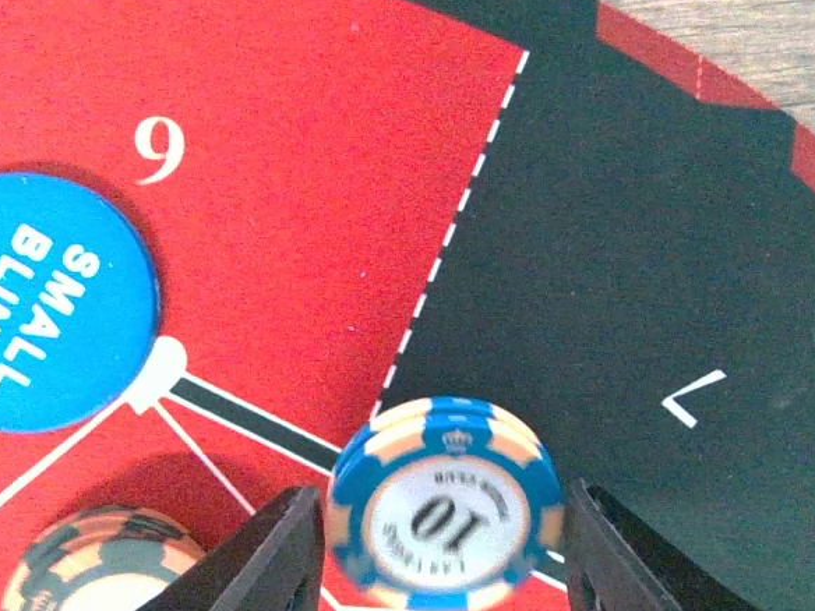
- What's the straight-line gap from fingertip to the brown chip at (88, 574)?
- 6.3 cm
